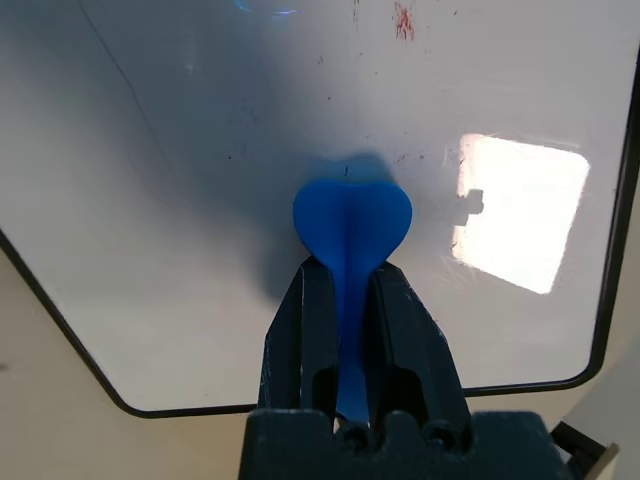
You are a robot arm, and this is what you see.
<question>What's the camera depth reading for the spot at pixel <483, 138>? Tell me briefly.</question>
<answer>4.4 inches, roughly.</answer>
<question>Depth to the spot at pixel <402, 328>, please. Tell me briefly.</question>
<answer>3.4 inches, roughly.</answer>
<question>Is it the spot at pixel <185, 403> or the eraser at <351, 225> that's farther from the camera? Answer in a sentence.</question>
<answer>The spot at pixel <185, 403>, it's more distant.</answer>
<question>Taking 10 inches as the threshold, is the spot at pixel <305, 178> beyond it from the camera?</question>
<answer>no</answer>
